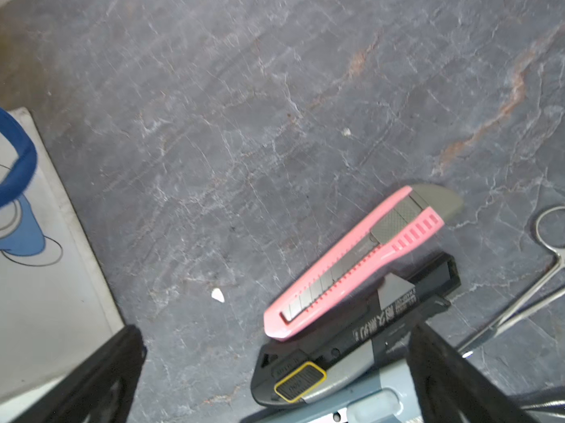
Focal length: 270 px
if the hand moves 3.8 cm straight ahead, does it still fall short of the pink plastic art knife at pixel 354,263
yep

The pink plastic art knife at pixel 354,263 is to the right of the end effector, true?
yep

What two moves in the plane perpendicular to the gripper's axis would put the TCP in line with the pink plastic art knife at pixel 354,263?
6.0 cm to the right, 4.7 cm down

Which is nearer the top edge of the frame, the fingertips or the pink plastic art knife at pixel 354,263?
the pink plastic art knife at pixel 354,263

